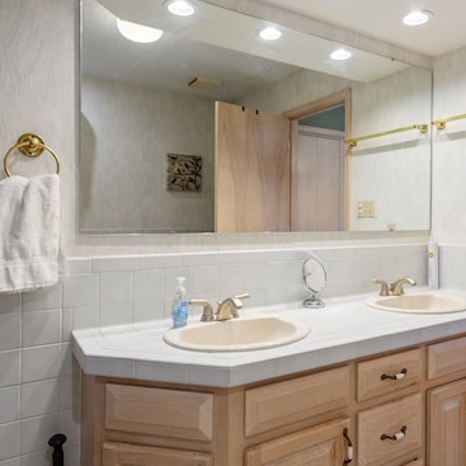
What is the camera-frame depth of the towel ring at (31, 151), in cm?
139.4
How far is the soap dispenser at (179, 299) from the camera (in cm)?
152.1
